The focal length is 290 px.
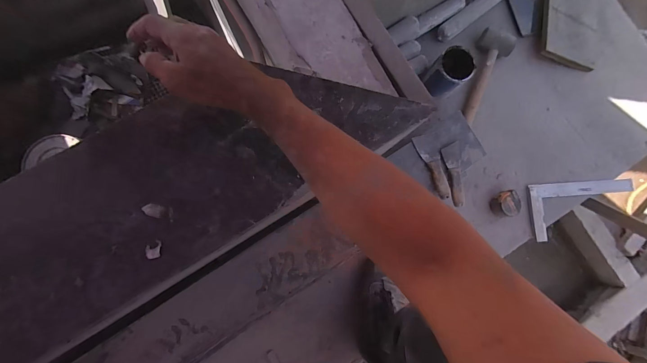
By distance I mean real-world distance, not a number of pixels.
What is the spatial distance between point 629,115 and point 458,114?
26.49 inches

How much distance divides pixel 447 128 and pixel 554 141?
411 mm

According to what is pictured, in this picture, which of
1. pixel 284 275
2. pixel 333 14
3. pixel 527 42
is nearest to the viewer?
pixel 333 14

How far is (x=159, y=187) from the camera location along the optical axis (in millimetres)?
393

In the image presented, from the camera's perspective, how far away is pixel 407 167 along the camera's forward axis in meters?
0.780

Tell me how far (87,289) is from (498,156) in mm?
1028

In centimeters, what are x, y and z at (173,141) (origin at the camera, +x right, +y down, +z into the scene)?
(-20.7, -5.6, 40.1)

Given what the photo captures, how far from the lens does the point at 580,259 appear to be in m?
1.665

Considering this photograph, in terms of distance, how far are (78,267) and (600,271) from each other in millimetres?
2261

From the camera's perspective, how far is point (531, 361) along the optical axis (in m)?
0.142

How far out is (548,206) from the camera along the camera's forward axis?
89.9 centimetres

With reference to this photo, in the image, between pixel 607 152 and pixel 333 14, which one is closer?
pixel 333 14

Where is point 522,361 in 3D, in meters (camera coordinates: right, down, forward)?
(0.098, 0.089, 0.143)

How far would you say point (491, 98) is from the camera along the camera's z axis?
3.035ft

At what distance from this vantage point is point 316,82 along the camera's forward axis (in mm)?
429

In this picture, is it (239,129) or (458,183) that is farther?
(458,183)

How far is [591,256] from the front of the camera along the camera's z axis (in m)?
1.617

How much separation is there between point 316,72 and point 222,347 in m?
0.703

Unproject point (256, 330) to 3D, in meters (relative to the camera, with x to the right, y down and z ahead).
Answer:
(-0.177, 0.396, 0.770)

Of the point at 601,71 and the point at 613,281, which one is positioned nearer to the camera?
the point at 601,71

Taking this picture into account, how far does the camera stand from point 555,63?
93.2 cm

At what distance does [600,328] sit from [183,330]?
201.6 cm

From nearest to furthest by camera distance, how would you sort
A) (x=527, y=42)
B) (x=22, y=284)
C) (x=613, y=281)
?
(x=22, y=284) → (x=527, y=42) → (x=613, y=281)
